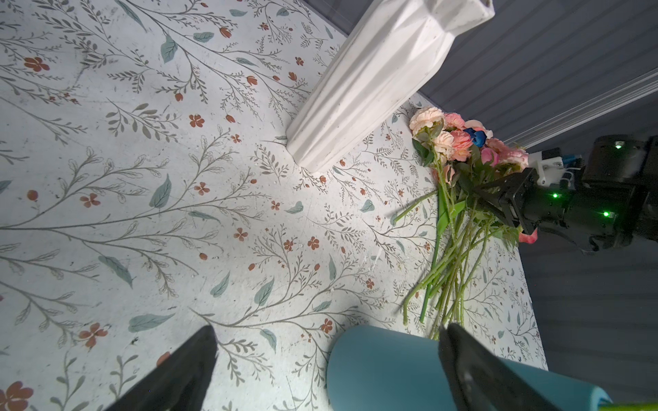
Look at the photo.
Is the blue vase @ (385, 370) less than 100 millimeters out from the lens? Return a boolean. false
Camera-to-spot at pixel (151, 280) range? Reply in plain English. The spot at pixel (151, 280) sits about 207 millimeters away.
In this picture, how far from the camera is the spot at pixel (503, 330)? Reply in plain English. Maybe 493 millimeters.
What's the camera depth reading for the spot at pixel (59, 162)? Reply in plain English. I'd say 197 millimeters.
How far does the spot at pixel (282, 241) lie from the point of view of this shot? Reply in plain English. I'd estimate 284 millimeters.
